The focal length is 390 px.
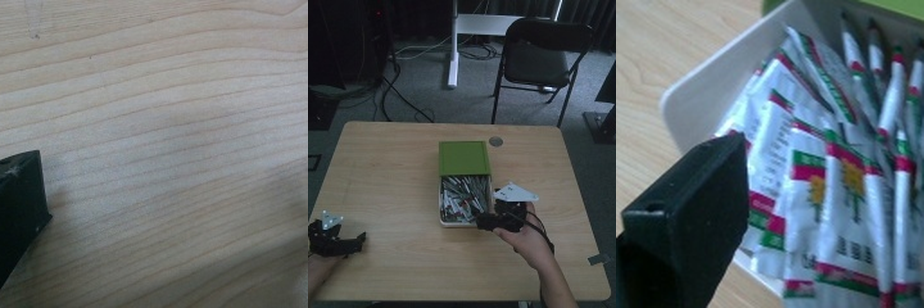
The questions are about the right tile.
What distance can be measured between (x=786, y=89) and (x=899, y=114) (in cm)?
5.8

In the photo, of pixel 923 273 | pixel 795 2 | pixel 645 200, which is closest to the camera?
pixel 645 200

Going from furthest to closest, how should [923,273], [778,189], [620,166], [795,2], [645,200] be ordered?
[620,166] → [795,2] → [778,189] → [923,273] → [645,200]

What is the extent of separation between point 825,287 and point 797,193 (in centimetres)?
4.2

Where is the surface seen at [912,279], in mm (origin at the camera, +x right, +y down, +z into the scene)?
(54, 48, 143)

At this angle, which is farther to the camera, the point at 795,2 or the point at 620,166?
the point at 620,166

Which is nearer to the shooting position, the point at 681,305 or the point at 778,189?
the point at 681,305

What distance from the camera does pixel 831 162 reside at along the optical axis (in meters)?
0.160

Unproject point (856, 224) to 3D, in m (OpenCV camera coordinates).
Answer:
(0.036, 0.029, 0.161)

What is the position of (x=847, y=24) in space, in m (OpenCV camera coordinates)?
(0.044, -0.074, 0.218)

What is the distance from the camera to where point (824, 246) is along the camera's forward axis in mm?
150

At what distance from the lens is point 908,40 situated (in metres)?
0.208

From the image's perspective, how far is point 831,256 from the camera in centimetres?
14.9

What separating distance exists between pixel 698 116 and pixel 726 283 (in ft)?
0.327

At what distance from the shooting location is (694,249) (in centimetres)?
7.6

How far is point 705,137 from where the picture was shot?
0.201 metres

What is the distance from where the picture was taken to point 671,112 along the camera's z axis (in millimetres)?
183

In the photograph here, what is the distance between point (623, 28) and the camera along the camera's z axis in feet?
1.423

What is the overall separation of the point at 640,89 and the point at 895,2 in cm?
25.8

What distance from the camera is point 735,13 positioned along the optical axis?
424 millimetres

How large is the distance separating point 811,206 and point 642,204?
0.356ft

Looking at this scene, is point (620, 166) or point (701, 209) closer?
point (701, 209)

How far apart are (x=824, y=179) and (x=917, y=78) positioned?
0.214 feet
